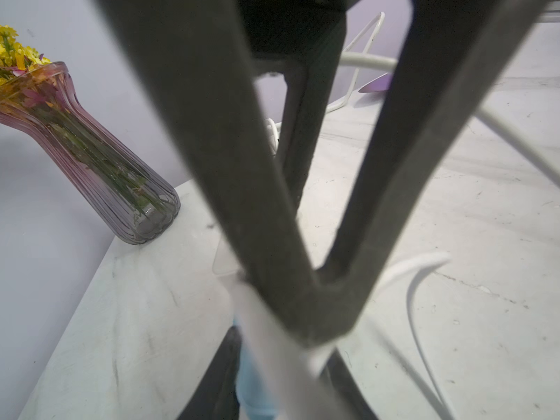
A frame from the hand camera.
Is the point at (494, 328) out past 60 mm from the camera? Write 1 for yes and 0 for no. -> 1
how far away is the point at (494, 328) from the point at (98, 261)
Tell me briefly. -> The Euclidean distance from the point at (98, 261) to the point at (494, 328) measures 493 mm.
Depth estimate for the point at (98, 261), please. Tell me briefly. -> From where the picture was taken, the point at (98, 261) is about 391 mm away.
